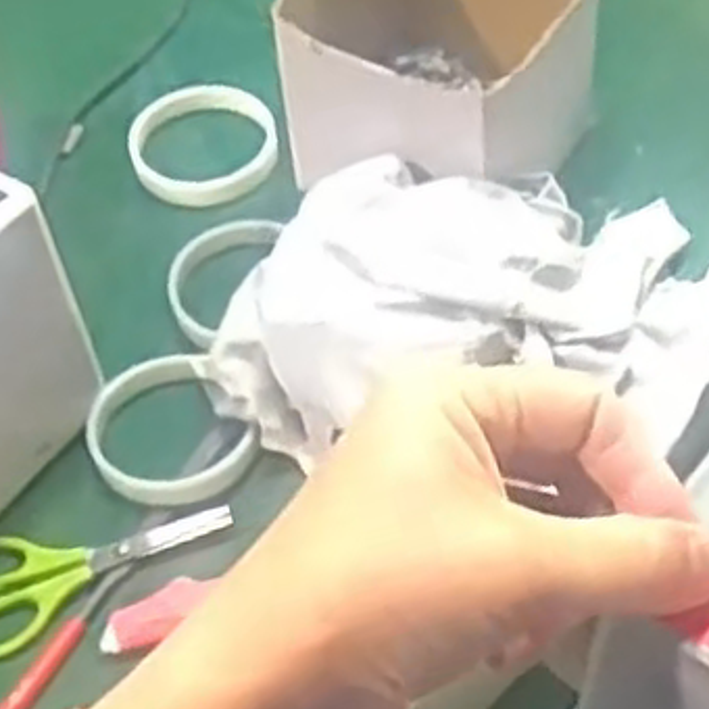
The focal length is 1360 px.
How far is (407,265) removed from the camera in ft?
2.13

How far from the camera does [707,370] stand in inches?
25.80

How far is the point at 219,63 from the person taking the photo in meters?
0.88

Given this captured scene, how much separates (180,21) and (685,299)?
1.276ft

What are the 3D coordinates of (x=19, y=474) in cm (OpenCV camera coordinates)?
(-16.7, 6.1, 69.7)

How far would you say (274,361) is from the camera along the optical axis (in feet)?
2.19

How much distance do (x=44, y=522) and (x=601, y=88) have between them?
405 millimetres

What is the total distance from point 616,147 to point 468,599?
1.898 feet

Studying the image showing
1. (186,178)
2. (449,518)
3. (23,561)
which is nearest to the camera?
(449,518)

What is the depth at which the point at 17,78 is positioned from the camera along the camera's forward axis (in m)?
0.88

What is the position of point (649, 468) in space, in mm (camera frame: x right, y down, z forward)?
(61, 23, 277)

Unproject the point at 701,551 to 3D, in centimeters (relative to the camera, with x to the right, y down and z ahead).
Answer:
(7.0, 3.9, 26.7)

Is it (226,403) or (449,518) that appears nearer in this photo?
(449,518)

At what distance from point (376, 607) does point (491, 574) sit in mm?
23

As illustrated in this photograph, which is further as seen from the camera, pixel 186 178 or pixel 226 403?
pixel 186 178

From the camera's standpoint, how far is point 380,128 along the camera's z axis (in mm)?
702

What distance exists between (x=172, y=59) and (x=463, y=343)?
33.7 cm

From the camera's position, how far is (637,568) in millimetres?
255

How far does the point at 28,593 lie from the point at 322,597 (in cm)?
41.8

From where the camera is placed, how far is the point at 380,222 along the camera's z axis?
0.66 m

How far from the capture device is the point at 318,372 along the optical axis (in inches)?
25.40

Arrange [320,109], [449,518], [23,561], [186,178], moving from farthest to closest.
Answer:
[186,178] → [320,109] → [23,561] → [449,518]
